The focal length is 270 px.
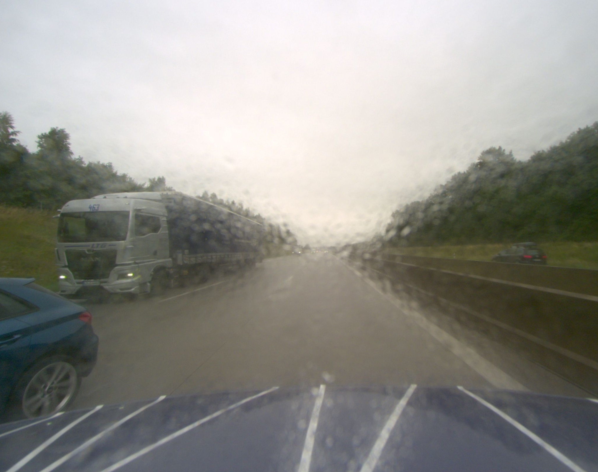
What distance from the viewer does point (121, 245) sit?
8908mm

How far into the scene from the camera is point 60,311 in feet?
9.75

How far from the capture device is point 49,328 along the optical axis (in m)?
2.82

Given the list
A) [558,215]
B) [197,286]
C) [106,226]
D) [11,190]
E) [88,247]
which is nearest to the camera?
[88,247]

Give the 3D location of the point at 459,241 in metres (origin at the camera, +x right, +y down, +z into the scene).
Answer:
(44.31, 1.56, 69.64)

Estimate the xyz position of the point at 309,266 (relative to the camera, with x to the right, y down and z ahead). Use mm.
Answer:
(1023, 2850, 24161)

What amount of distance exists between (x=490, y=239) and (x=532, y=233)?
14442 mm

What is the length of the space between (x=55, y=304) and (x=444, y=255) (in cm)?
5195

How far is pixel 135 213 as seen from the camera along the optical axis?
363 inches

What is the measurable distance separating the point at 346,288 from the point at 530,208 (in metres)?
56.6

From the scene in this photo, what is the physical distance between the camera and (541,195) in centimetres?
5021

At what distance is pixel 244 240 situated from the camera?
2031 cm

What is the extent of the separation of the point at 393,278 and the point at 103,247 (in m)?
10.0

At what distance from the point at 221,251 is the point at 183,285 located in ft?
13.2

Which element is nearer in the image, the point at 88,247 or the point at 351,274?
the point at 88,247

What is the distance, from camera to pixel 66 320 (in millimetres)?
2977

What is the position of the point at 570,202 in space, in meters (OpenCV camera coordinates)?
(43.85, -5.37, 39.52)

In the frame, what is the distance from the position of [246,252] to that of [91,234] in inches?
423

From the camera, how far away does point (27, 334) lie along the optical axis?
2538 mm

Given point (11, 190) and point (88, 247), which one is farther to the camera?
point (11, 190)

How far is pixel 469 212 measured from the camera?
74.7m

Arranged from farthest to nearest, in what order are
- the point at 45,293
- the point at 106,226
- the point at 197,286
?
the point at 197,286, the point at 106,226, the point at 45,293

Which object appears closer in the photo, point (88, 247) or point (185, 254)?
point (88, 247)
